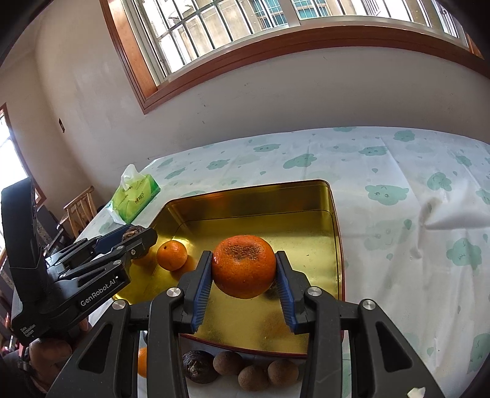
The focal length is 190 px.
Down or up in the picture: which way must the orange located at (244, 260) go to end up at the dark fruit located at (228, 362)?
Down.
Is the width of the orange located at (244, 260) shorter than 2cm? Answer yes or no.
No.
